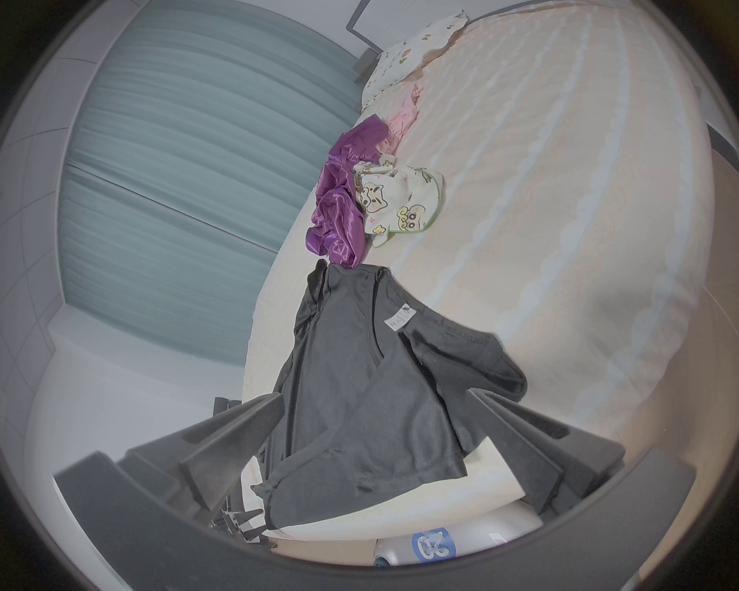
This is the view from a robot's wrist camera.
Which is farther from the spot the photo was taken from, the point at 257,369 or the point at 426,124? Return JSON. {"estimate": "point at 257,369"}
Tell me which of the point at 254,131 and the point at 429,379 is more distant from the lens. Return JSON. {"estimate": "point at 254,131"}
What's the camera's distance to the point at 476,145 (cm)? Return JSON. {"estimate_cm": 20.2}
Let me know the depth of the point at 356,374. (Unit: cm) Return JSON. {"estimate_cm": 23.4}
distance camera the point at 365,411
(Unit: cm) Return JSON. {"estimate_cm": 18.8}
